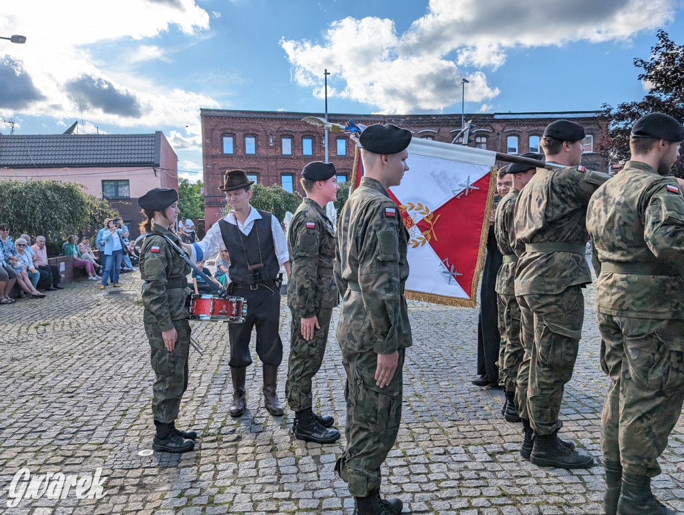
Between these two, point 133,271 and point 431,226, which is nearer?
point 431,226

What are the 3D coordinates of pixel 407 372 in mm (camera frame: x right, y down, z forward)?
(749, 1322, 5855)

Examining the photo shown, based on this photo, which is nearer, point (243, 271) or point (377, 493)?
point (377, 493)

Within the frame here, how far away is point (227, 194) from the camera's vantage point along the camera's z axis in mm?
4840

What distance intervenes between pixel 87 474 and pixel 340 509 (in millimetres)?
1870

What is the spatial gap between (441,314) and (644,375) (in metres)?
7.33

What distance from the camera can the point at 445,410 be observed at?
15.1ft

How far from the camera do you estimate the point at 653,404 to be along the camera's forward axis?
2.76 m

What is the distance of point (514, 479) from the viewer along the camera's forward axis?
3.33 m

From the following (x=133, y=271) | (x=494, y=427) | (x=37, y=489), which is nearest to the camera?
(x=37, y=489)

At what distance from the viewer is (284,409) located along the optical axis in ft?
15.6

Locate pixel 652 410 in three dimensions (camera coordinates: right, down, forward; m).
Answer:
(1.69, 0.83, 2.77)

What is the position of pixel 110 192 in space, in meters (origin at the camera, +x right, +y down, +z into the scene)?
(-18.05, -5.05, 39.69)

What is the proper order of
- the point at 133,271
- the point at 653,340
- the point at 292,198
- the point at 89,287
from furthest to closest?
the point at 292,198 → the point at 133,271 → the point at 89,287 → the point at 653,340

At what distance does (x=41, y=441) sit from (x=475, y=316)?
294 inches

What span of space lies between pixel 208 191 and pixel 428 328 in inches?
1541

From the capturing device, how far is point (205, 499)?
321 centimetres

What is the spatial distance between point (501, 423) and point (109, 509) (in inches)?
119

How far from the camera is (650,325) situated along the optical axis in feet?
9.12

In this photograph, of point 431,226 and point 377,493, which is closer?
point 377,493

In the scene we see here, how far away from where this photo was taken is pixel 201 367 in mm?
6434

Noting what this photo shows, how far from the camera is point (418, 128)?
46.1 metres

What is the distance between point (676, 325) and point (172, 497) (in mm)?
3163
